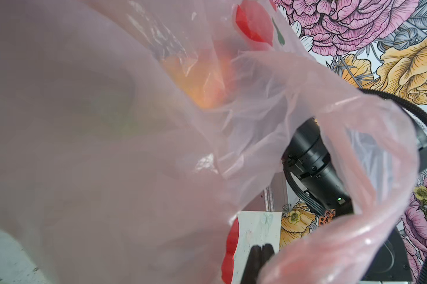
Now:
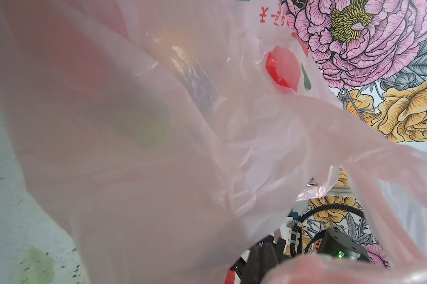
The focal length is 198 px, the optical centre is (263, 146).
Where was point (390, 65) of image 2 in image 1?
[388, 21]
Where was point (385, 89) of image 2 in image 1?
[383, 50]
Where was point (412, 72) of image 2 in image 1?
[413, 27]
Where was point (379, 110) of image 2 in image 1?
[377, 75]
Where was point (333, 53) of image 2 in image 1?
[321, 15]
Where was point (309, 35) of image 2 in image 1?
out of view
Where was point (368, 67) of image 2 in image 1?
[363, 27]
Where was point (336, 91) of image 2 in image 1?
[329, 59]
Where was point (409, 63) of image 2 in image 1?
[410, 17]
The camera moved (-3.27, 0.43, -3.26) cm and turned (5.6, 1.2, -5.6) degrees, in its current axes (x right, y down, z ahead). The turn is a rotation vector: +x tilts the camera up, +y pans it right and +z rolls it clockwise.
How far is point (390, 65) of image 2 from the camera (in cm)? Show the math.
In image 1: (388, 21)
Lens distortion: small, but non-square pixels can throw off triangulation
Depth by eye ≈ 52.1 cm
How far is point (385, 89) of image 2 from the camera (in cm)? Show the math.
In image 1: (383, 50)
Lens distortion: small, but non-square pixels can throw off triangulation
Depth by eye ≈ 57.3 cm
